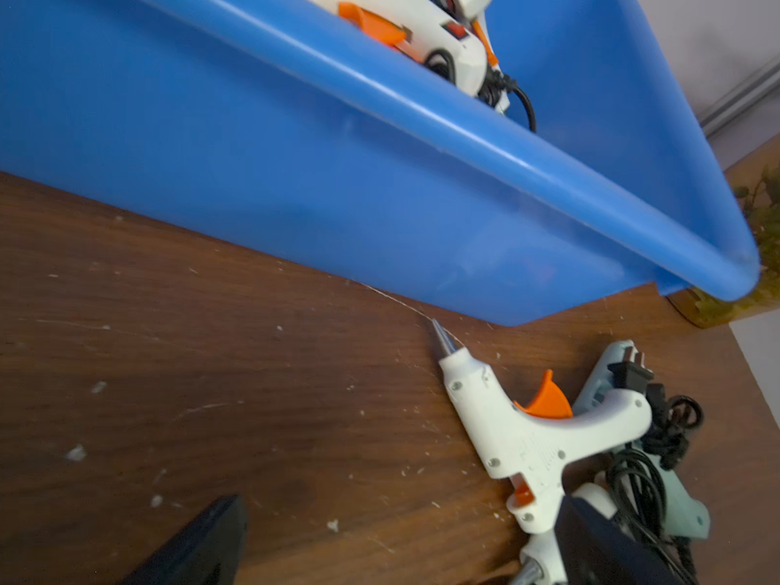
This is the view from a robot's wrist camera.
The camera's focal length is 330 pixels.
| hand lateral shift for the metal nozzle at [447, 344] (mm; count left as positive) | -32 |
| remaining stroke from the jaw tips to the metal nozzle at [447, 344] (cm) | 10.8 |
